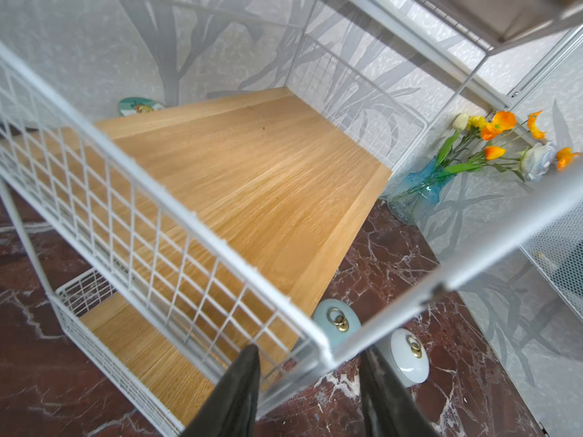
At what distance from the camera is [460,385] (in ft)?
1.557

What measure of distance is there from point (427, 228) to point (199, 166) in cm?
88.2

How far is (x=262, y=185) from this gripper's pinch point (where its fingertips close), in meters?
0.138

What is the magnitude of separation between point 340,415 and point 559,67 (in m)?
0.908

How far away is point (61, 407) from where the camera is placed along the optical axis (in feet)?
0.870

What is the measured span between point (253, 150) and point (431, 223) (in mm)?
826

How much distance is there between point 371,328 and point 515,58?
2.758 ft

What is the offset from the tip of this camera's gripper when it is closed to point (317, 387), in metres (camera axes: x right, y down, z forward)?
(0.032, 0.188, 0.272)

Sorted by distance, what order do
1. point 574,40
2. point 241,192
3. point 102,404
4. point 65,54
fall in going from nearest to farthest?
point 241,192 → point 102,404 → point 65,54 → point 574,40

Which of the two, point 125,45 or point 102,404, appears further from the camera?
point 125,45

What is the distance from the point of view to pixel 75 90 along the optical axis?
0.446 metres

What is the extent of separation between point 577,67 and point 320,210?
2.695ft

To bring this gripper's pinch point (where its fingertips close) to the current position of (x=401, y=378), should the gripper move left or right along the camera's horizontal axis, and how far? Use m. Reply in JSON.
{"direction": "right", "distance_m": 0.155}

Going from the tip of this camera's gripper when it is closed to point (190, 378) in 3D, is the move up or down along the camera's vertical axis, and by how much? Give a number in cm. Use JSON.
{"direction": "down", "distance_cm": 13.2}

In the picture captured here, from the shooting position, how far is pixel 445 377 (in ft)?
1.554

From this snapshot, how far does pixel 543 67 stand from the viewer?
0.581 m

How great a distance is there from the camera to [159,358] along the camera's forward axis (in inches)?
12.21

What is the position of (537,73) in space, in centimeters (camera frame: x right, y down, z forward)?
(64.9, -35.9, 59.0)

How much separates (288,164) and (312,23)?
0.354m

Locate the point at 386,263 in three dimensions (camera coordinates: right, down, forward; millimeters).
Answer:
(250, 108, 619)

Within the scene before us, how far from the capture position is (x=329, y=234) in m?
0.204

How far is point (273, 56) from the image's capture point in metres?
0.473

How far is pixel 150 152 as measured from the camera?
0.182 meters

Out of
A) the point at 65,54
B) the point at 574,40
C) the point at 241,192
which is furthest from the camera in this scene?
the point at 574,40

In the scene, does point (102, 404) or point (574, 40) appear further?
point (574, 40)

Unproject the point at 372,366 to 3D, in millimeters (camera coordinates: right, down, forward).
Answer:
(26, 45, 77)

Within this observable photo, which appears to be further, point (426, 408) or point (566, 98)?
point (566, 98)
